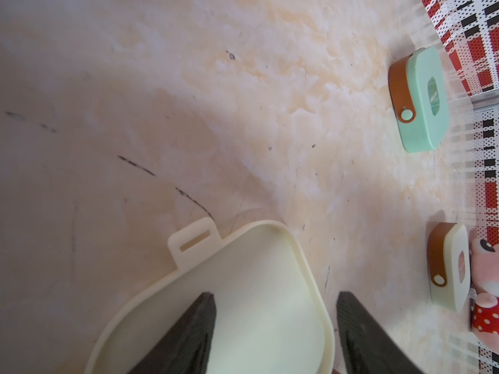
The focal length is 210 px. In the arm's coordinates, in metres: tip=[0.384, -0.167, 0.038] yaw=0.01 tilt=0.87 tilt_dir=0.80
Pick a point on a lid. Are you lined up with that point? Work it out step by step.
Lid: at (257, 291)
Spot straight below the gripper: (247, 289)
Error right in the picture ≈ 0.007 m
Error up in the picture ≈ -0.002 m
Picture right, in the arm's axes = (cos(yaw), sin(yaw)) = (cos(0.01), sin(0.01)) = (1.000, 0.010)
Picture up, in the arm's axes = (-sin(yaw), cos(yaw)) = (-0.010, 1.000)
Move = error right * picture right + error up * picture up = 0.007 * (1.000, 0.010) + (-0.002) * (-0.010, 1.000) = (0.007, -0.002) m
Goal = tip + move = (0.384, -0.167) + (0.007, -0.002) = (0.391, -0.169) m
Distance to move = sqrt(0.007^2 + (-0.002)^2) = 0.007 m
Lined up (within 0.02 m)? 0.007 < 0.02, so yes
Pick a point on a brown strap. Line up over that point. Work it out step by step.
Brown strap: at (399, 84)
Spot straight below the gripper: (247, 289)
Error right in the picture ≈ 0.181 m
Error up in the picture ≈ 0.165 m
Picture right, in the arm's axes = (cos(yaw), sin(yaw)) = (cos(0.01), sin(0.01)) = (1.000, 0.010)
Picture up, in the arm's axes = (-sin(yaw), cos(yaw)) = (-0.010, 1.000)
Move = error right * picture right + error up * picture up = 0.181 * (1.000, 0.010) + 0.165 * (-0.010, 1.000) = (0.179, 0.167) m
Goal = tip + move = (0.384, -0.167) + (0.179, 0.167) = (0.563, 0.000) m
Distance to move = sqrt(0.179^2 + 0.167^2) = 0.245 m
Lined up to begin with (within 0.02 m)? 0.245 >= 0.02, so no
